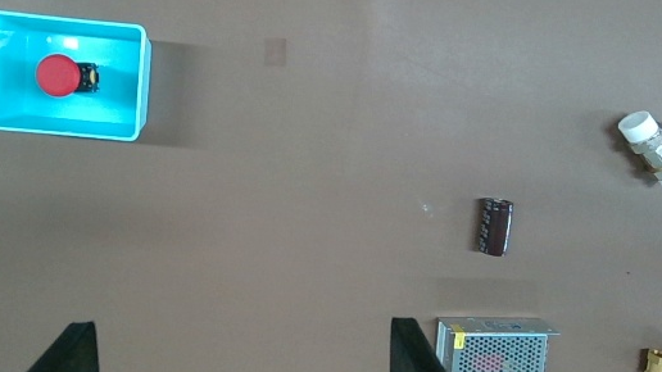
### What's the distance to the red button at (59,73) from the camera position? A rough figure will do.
approx. 45 centimeters

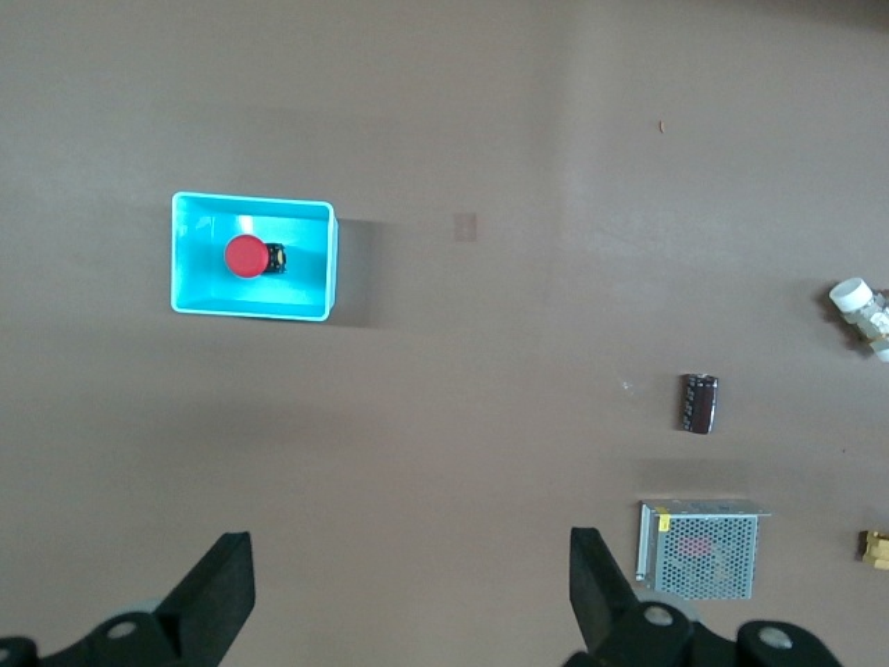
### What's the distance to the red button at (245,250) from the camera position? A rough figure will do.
approx. 48 centimeters

